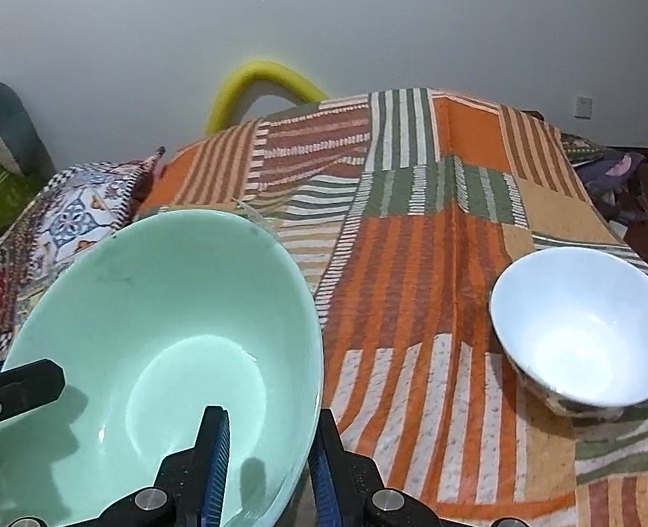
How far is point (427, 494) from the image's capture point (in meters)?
0.211

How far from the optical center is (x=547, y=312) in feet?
0.907

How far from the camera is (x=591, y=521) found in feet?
0.516

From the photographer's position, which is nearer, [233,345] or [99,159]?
[233,345]

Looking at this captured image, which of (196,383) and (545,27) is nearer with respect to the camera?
(196,383)

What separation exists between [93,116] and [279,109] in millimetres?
710

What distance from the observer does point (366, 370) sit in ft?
0.943

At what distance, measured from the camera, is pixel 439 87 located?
1367 millimetres

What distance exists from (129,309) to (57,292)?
34 millimetres

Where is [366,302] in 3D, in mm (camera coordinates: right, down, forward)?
(35, 31, 338)

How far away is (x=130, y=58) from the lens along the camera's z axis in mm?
1220

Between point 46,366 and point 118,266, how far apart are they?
5.3cm

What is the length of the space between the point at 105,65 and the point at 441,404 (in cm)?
152.0

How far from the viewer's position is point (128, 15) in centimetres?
111.7

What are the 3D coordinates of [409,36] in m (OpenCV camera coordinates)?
(0.313, -0.778, 1.245)

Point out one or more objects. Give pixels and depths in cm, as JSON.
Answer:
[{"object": "large mint-green bowl", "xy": [154, 333], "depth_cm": 16.9}, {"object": "white bowl", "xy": [586, 330], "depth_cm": 26.7}]

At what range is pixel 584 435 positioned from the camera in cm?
21.0

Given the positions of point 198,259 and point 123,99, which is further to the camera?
point 123,99
